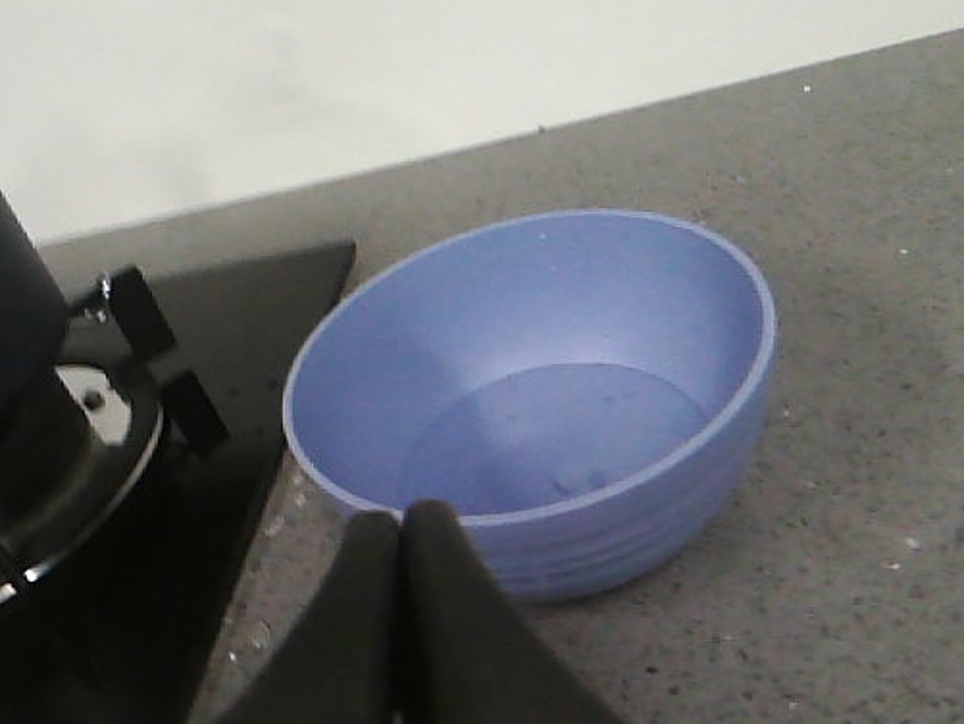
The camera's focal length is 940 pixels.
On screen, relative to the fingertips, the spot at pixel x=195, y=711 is lower.
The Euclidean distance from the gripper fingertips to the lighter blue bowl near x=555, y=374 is 234 millimetres.
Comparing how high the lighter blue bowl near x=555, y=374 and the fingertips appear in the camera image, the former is higher.
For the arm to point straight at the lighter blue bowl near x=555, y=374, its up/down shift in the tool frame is 69 millimetres down.
